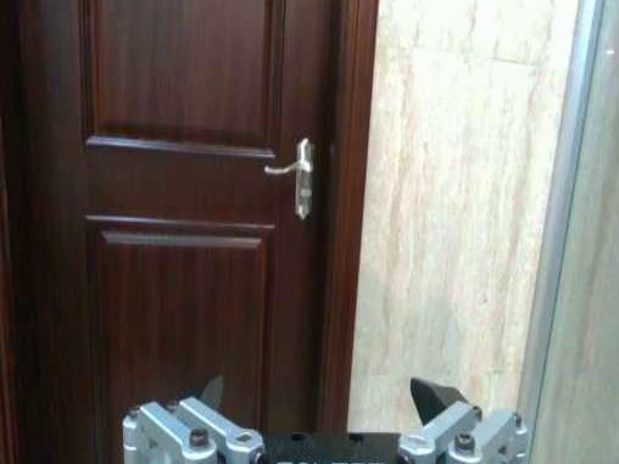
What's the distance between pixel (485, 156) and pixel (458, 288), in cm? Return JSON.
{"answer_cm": 26.0}
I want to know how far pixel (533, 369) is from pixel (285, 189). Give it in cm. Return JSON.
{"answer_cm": 77.1}
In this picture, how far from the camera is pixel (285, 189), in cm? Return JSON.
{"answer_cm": 103.3}
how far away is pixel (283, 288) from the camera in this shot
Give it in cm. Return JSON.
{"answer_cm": 106.7}
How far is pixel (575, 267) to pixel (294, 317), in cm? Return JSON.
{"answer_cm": 73.1}
